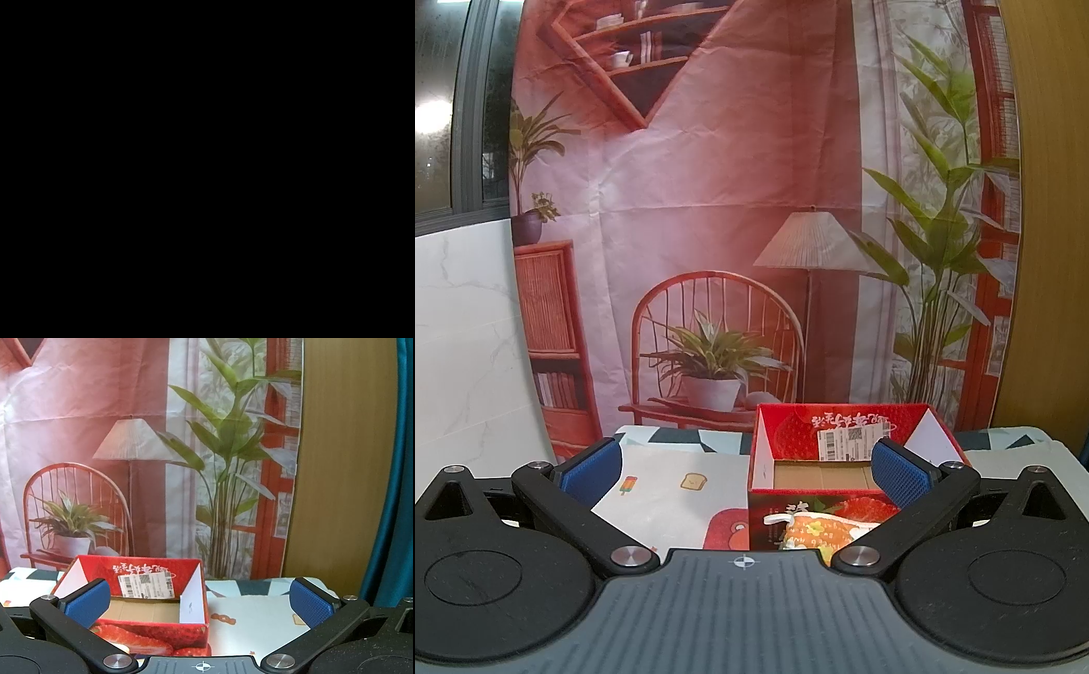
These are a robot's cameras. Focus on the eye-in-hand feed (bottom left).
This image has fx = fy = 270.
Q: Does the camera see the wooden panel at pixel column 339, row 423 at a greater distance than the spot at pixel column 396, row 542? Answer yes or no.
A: Yes.
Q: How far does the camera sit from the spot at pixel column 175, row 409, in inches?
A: 30.5 inches.
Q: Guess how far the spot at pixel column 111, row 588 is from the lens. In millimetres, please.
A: 678 millimetres.
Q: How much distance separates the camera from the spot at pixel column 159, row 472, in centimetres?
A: 84.5 centimetres.
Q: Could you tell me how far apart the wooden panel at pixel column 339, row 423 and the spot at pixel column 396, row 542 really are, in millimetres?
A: 379 millimetres.
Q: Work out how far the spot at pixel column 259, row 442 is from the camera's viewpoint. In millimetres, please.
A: 814 millimetres.
